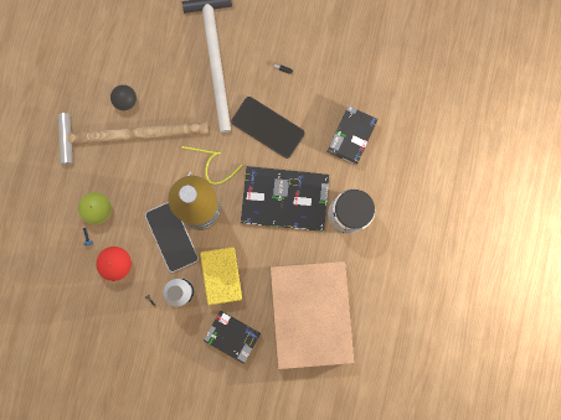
A string stretched from the phone at pixel (171, 238) to point (333, 337) would measure 0.4 m.
As the crow flies, the hammer at pixel (214, 51) to point (324, 222) is 0.5 m.
Measured point to point, the box at pixel (232, 337) and point (319, 353) are 0.2 m apart.
The actual distance between point (201, 5) and point (348, 126) is close to 0.4 m.
